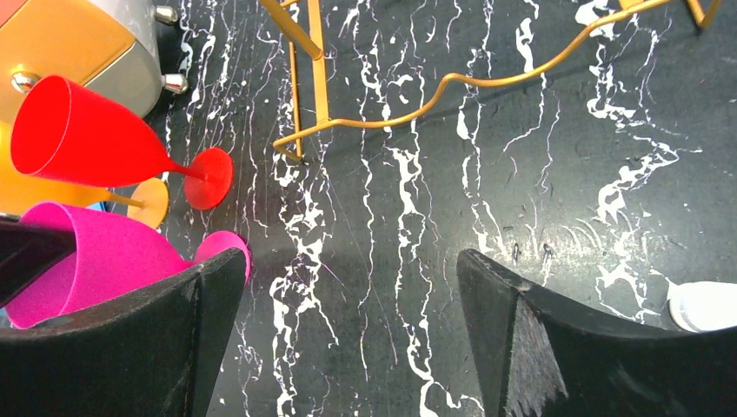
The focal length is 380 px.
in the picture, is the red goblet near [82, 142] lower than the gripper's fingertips no
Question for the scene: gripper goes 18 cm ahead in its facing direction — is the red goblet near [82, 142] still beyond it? no
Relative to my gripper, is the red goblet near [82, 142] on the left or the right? left
